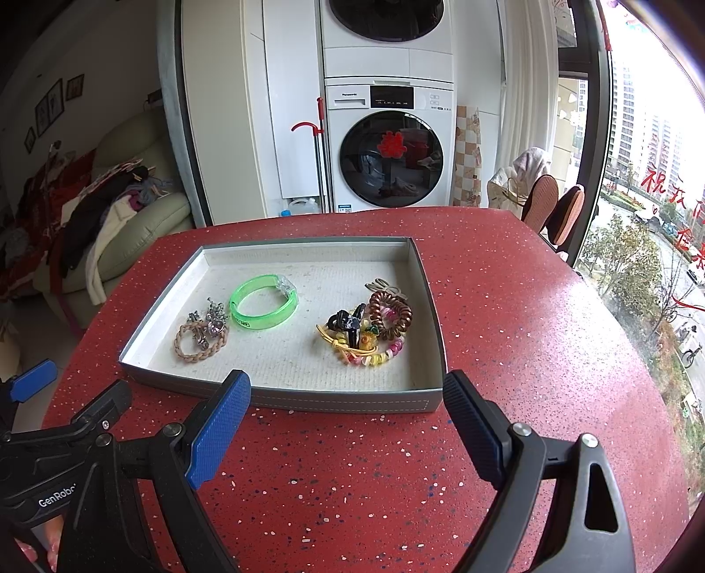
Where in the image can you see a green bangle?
(263,301)

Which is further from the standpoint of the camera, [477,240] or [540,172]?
[540,172]

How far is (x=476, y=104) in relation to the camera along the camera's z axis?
1.014 meters

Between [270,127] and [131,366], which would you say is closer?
[131,366]

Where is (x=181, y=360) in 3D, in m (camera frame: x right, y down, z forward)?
(-0.162, 0.059, 0.229)

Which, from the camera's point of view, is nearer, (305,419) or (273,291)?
(305,419)

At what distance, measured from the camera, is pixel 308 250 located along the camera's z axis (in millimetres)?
337

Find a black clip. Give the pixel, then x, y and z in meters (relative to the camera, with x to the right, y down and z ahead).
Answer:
(353,322), at (0.007, 0.018, 0.230)

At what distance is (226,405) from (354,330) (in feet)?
0.513

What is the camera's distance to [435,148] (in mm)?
1076

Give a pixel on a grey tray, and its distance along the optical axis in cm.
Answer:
[344, 403], 17.7 cm

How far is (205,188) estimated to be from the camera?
3.120 feet

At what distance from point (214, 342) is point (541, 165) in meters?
1.094

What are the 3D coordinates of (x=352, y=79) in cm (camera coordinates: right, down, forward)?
(3.2, -95.7, 87.8)

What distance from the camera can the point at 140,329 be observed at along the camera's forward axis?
0.733 ft

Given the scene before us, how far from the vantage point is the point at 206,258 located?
0.348 metres

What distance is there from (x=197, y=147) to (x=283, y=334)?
3.312 ft

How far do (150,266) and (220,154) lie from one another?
0.701 metres

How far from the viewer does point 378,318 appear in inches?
9.71

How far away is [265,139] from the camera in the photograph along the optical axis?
969mm
